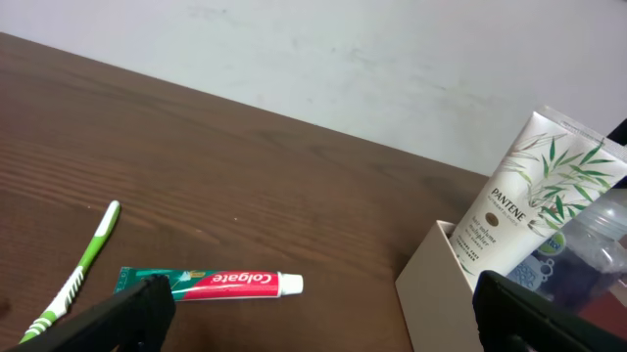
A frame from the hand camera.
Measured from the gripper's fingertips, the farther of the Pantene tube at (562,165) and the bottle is the bottle.
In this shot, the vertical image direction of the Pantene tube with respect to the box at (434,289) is up.
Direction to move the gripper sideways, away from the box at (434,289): left.
